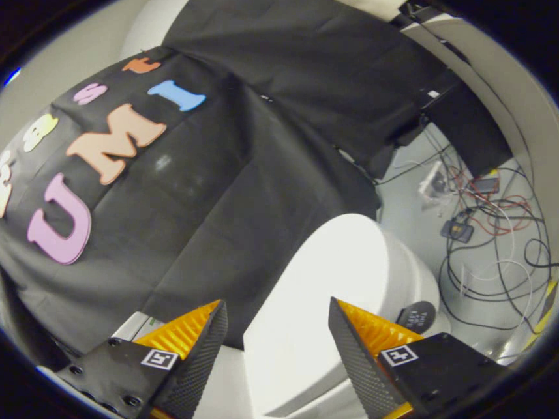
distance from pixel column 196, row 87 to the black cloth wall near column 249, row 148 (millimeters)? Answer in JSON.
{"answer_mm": 467}
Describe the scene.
A wide-angle view shows a two-fingered gripper with orange and black fingers in front of a smooth white rounded object. Behind it, colorful letters lie on black fabric. Tangled cables and small electronic parts are on the pale floor at the right.
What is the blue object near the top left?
A letter I
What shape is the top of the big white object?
It is elongated with a rounded end.
